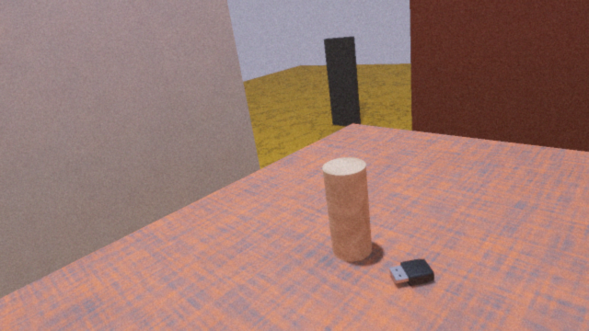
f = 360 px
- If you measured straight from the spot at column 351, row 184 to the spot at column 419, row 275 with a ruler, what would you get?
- 0.077 m.
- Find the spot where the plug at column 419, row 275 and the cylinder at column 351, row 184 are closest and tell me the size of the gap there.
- 0.026 m.
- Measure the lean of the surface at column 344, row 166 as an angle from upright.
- 90 deg.
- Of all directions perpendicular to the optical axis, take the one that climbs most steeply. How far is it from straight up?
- 23 deg.
